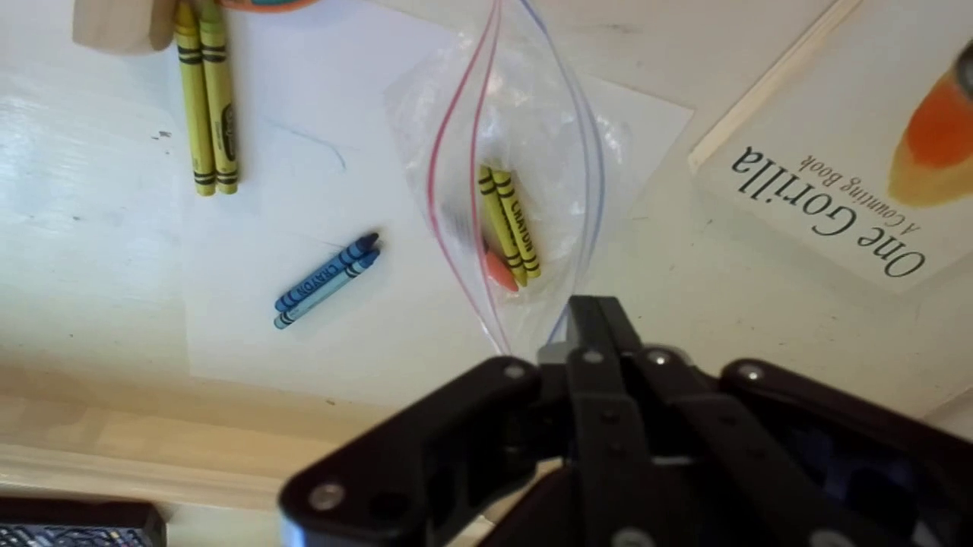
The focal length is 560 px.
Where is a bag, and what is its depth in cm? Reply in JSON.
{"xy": [545, 172], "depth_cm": 26.5}
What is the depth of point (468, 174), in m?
0.266
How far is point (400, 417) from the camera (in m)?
0.104
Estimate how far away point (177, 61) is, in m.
0.226
